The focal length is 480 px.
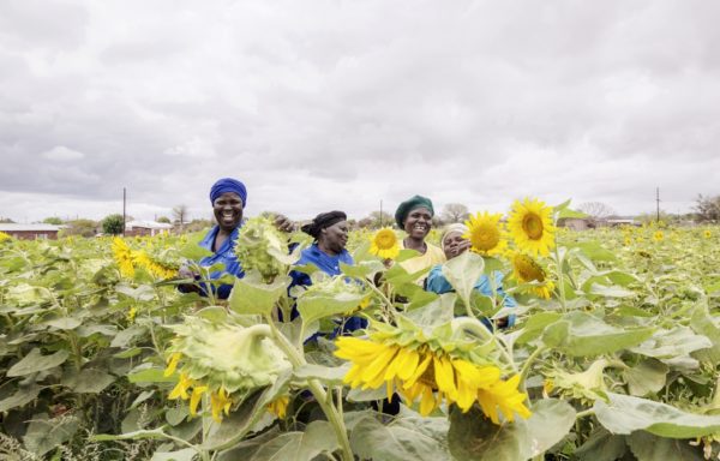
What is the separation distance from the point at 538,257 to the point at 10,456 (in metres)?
2.27

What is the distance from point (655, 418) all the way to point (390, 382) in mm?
383

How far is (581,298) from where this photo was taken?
132cm

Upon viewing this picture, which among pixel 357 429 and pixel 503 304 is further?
pixel 503 304

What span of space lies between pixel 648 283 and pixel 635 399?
3.72 feet

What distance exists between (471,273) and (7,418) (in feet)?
9.92

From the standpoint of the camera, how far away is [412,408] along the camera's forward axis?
0.91 meters

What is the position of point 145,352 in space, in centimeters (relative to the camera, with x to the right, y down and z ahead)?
(-122, 69, 276)

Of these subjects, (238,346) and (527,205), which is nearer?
(238,346)

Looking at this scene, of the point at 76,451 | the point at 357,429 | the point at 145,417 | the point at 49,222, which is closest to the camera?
the point at 357,429

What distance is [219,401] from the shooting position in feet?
2.29

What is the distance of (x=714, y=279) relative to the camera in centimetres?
318

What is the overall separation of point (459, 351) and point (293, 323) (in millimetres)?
795

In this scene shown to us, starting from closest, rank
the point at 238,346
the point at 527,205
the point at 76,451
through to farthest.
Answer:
the point at 238,346, the point at 527,205, the point at 76,451

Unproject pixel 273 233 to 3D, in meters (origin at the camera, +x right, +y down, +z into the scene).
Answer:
(-0.27, 0.01, 1.49)

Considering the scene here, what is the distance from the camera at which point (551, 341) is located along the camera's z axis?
0.64 m

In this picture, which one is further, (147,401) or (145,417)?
(147,401)

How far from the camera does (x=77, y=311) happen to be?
8.74 ft

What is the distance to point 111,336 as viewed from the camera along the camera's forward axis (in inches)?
118

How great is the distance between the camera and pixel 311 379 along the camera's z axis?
744 millimetres

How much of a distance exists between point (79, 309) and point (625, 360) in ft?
9.10

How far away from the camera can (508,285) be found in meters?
1.68

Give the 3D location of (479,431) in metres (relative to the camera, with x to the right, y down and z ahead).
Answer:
(0.15, 0.25, 0.61)
